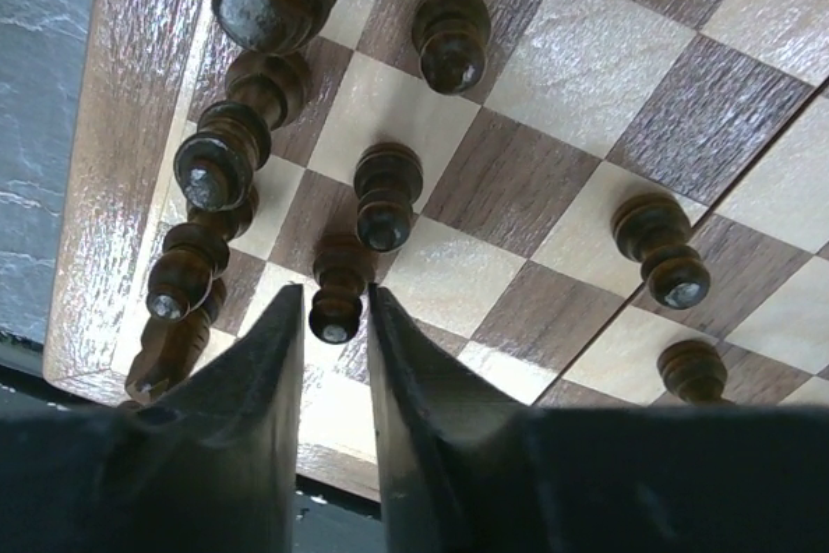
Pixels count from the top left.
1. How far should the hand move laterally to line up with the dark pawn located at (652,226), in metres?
0.069m to the right.
